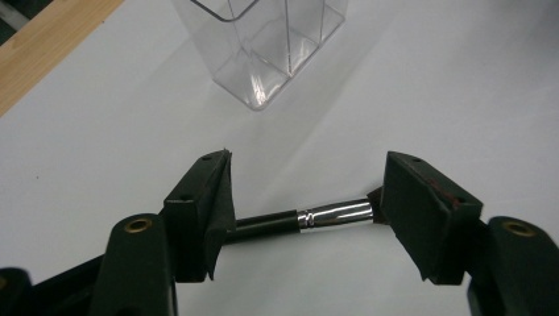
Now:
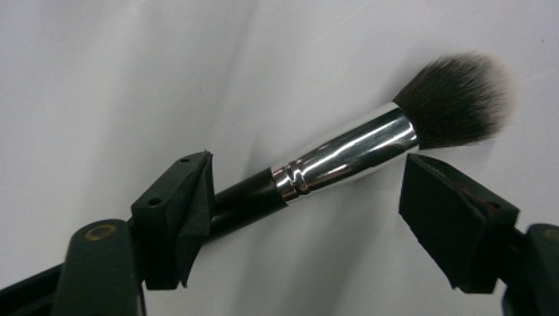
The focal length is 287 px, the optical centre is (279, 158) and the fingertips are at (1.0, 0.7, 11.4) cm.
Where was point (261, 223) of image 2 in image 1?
[280, 243]
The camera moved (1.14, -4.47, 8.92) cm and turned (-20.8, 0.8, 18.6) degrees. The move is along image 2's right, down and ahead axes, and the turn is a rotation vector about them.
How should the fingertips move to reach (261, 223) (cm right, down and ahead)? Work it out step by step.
In image 1: (280, 243)
Lens distortion: small
Corrected for the turn = (280, 243) rotated by (20.8, -0.8, -18.6) degrees = (286, 134)
Disparity in y = 134 − 223 = -89 px
Pixels from centre = 134 − 158 = -24 px
Depth = (focal length × move down − pixels from centre × move ahead) ÷ disparity = (287 × (-4.47) − (-24) × 8.92) ÷ (-89) = (-1282.89 − (-214.08)) ÷ (-89) = -1068.81 ÷ (-89) = 12.0 cm
Right of the camera = (x − centre x) × depth ÷ focal length = (261 − 279) × 12.0 ÷ 287 = -0.8 cm
Down from the camera = (y − centre y) × depth ÷ focal length = (223 − 158) × 12.0 ÷ 287 = 2.7 cm
Offset = (right, down, depth) − fingertips = (-0.8, 2.7, 12.0) − (1.0, 0.7, 11.4) = (-1.8, 2.0, 0.6) cm
Would the fingertips close on that exact spot? no
